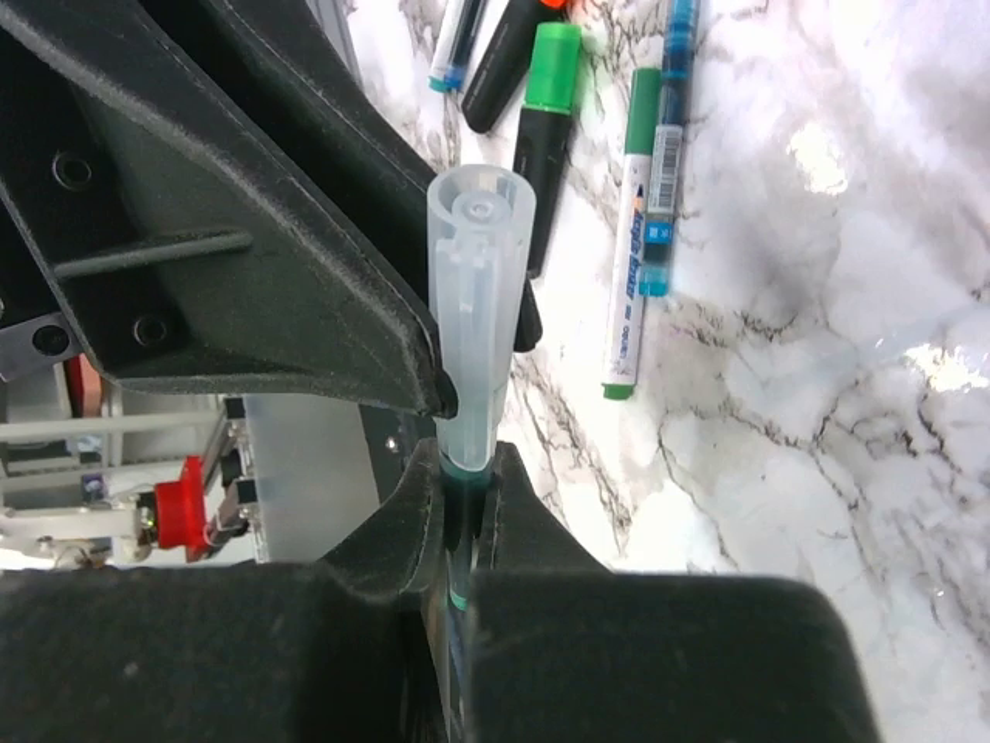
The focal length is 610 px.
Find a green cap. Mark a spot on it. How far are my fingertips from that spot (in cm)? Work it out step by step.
Where the fingertips would meet: pixel (474, 455), depth ≈ 14.9 cm
Green cap: pixel (551, 84), depth ≈ 25.1 cm
Forward = object depth − fingertip depth = 25.1 − 14.9 = 10.2 cm
Right of the fingertips ≈ 2.8 cm
Down from the fingertips ≈ -14.0 cm
Total distance = √(forward² + right² + down²) = √(10.2² + 2.8² + (-14.0)²) = 17.5 cm
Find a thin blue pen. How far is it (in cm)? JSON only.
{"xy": [678, 45], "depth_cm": 20.4}
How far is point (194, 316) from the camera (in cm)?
10.6
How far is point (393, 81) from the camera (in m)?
0.41
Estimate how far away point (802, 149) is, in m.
0.18
